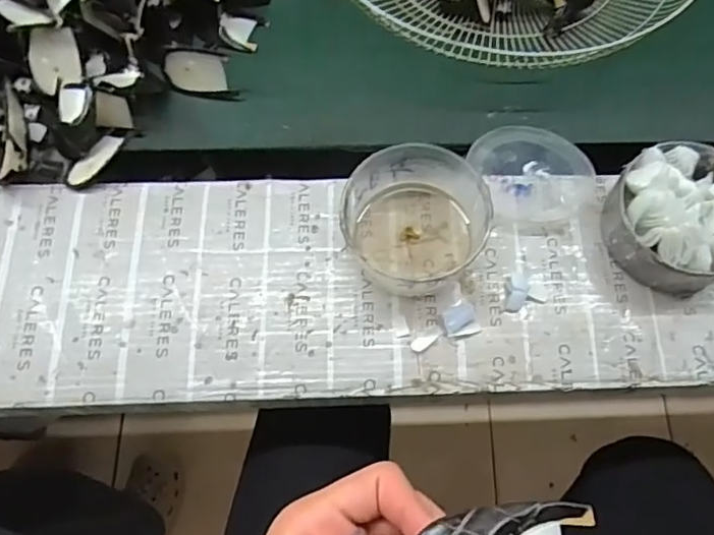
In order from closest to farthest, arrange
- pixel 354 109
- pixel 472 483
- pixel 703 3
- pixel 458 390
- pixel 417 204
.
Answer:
pixel 458 390
pixel 417 204
pixel 354 109
pixel 703 3
pixel 472 483

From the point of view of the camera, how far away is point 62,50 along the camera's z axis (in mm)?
560

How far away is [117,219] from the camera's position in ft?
1.730

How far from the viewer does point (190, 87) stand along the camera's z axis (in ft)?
1.897

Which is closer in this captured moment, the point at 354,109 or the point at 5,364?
the point at 5,364

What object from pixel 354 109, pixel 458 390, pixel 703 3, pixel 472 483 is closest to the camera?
pixel 458 390

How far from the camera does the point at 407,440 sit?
48.49 inches

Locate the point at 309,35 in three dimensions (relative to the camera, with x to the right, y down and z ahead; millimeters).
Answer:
(-49, -244, 607)

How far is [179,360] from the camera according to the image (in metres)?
0.477

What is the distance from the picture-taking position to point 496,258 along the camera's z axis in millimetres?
496

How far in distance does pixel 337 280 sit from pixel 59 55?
34.1 centimetres

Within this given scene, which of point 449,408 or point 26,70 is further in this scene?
point 449,408

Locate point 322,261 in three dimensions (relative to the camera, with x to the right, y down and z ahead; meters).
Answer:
(-0.029, -0.005, 0.503)

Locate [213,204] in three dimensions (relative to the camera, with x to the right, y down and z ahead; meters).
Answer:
(-0.128, -0.056, 0.527)

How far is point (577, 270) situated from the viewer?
49.0 centimetres

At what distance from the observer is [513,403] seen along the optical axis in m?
1.288

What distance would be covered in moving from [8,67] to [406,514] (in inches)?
21.25

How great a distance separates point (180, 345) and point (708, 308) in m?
0.447

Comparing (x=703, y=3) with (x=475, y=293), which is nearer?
(x=475, y=293)

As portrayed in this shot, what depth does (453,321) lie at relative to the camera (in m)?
0.469

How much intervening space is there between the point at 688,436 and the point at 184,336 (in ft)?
4.013

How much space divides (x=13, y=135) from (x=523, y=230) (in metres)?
0.455

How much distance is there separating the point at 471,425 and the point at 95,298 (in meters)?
0.949
